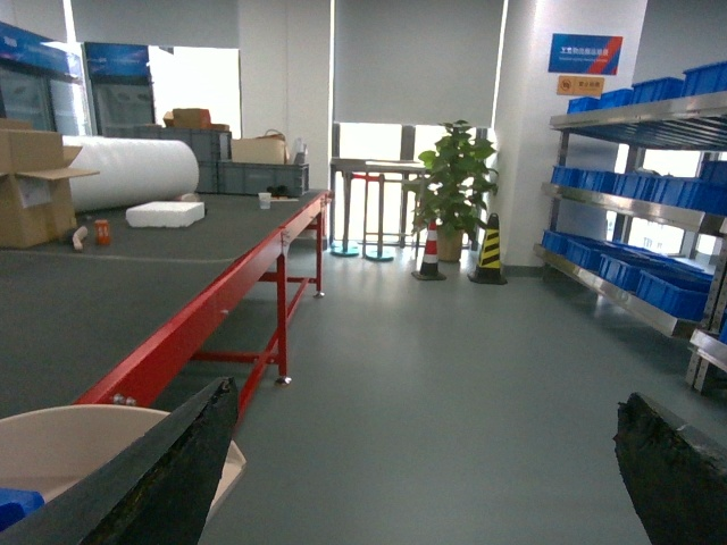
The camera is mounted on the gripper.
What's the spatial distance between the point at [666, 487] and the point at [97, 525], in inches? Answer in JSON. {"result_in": 3.6}
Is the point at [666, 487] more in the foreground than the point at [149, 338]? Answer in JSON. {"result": true}
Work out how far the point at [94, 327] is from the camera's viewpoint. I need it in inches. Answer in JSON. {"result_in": 37.1}
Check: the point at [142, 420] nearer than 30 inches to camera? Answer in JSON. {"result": true}
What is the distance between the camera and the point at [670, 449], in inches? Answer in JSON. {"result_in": 3.1}
